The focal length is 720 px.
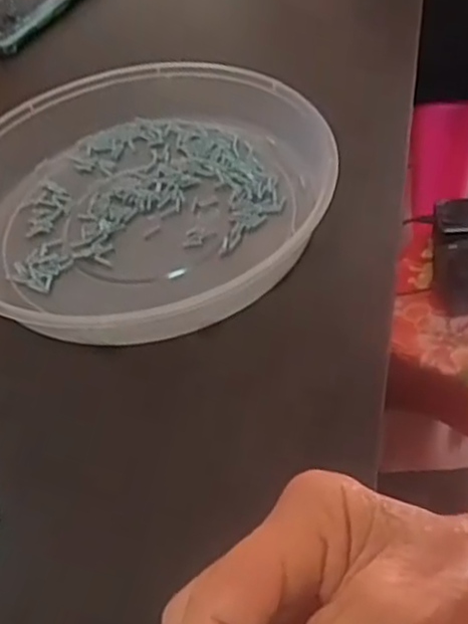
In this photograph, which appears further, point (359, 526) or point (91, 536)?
point (91, 536)

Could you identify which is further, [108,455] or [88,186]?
[88,186]

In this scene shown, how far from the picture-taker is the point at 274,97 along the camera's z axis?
0.493m

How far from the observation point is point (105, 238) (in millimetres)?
465

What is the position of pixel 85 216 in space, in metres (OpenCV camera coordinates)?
(-0.093, -0.060, 0.482)

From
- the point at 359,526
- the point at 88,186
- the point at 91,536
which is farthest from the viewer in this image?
the point at 88,186

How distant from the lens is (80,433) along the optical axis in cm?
36.7

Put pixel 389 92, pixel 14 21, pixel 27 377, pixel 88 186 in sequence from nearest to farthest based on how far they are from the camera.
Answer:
pixel 27 377 < pixel 88 186 < pixel 389 92 < pixel 14 21

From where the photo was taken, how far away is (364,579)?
0.607ft

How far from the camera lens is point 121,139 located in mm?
532

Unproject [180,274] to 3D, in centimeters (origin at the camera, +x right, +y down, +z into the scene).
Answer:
(-3.1, -2.1, 43.9)

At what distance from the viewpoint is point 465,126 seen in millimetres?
1061

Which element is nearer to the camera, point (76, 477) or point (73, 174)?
point (76, 477)

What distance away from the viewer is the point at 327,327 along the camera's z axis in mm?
394

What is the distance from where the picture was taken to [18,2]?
69.2cm

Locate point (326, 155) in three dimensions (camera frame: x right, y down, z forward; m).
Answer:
(0.058, -0.095, 0.447)

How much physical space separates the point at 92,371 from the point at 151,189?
0.149 m

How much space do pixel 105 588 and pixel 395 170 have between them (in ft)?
1.052

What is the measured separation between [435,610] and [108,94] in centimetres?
45.7

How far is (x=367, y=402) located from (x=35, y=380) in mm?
177

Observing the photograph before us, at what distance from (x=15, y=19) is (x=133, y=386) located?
16.96 inches

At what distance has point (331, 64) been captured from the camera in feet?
1.848

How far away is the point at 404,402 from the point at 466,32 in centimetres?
54.1
